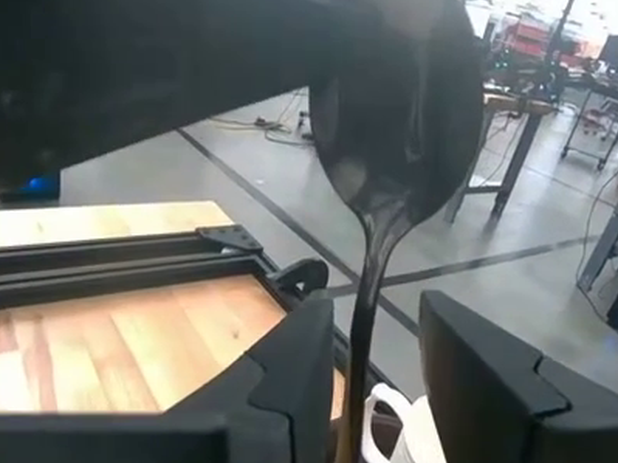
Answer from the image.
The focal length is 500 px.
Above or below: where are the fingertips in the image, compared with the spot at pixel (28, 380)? In the image, the fingertips are above the spot at pixel (28, 380).
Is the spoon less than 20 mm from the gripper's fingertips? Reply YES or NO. NO.
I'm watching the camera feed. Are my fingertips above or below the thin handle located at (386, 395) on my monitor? In the image, the fingertips are above the thin handle located at (386, 395).
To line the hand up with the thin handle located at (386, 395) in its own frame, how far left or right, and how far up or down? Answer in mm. It's 24 mm right and 152 mm down in the gripper's frame.
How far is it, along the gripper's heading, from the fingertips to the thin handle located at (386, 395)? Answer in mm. 174 mm from the fingertips.
